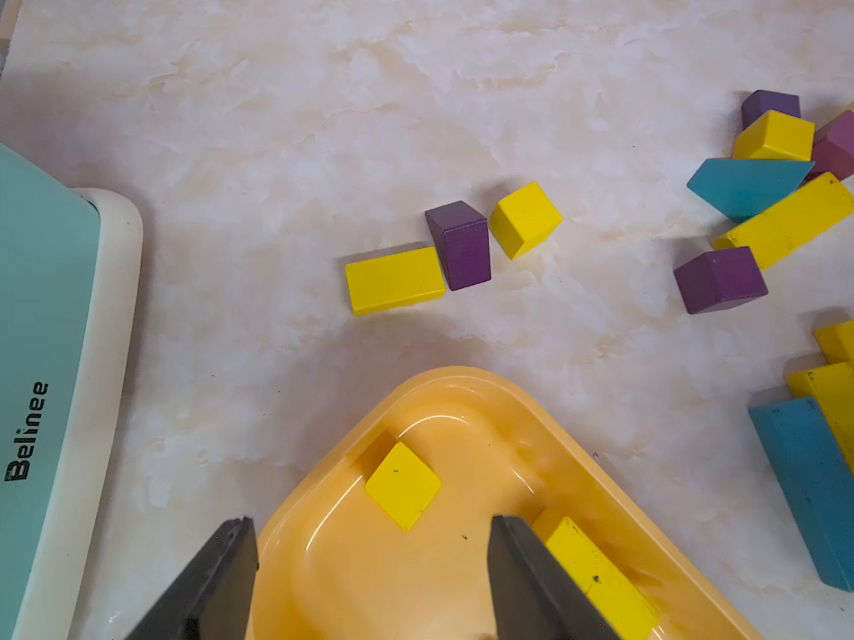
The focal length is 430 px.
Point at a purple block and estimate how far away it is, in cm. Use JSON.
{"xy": [458, 224], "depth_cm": 26.8}
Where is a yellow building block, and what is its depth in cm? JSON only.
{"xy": [526, 218], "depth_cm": 26.7}
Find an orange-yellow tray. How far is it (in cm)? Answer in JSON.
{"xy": [372, 618], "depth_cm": 23.0}
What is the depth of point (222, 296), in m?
0.286
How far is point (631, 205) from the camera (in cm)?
30.0
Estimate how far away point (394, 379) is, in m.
0.269
